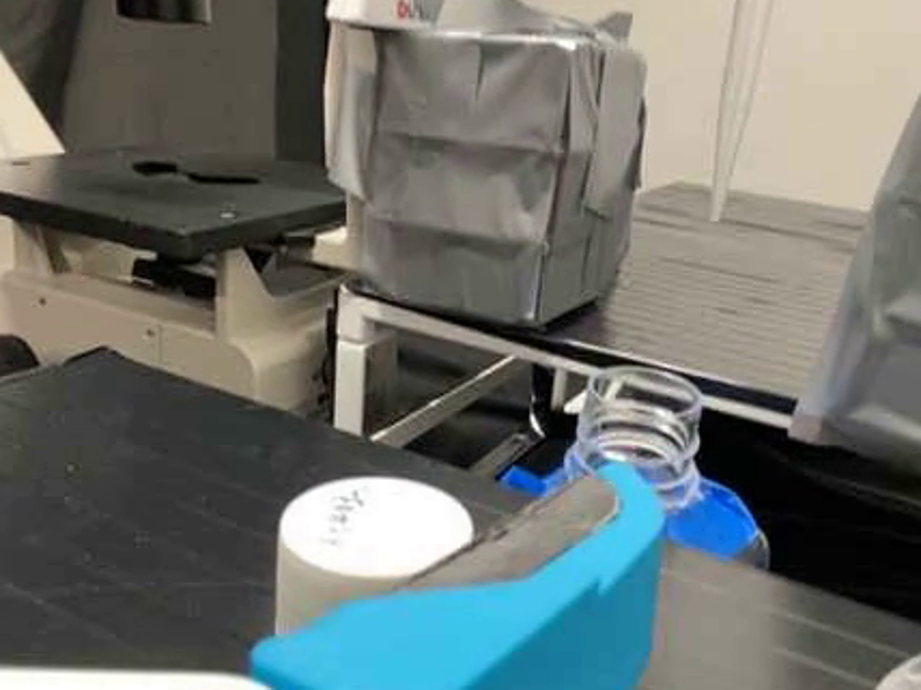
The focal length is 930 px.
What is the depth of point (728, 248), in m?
0.59
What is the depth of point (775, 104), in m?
0.79
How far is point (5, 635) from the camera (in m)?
0.19
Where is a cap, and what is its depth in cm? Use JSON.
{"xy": [373, 534], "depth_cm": 18.1}
